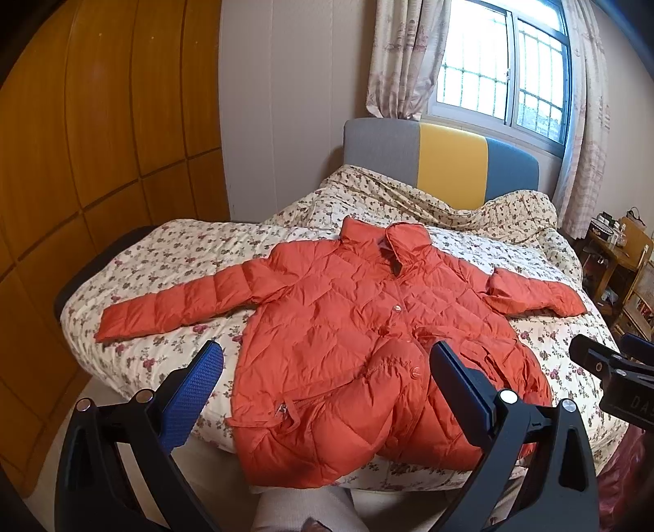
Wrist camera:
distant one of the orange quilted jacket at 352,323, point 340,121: point 340,121
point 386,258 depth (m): 0.561
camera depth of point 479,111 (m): 1.204
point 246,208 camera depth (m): 1.884
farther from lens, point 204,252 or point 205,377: point 204,252
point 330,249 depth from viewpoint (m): 0.588
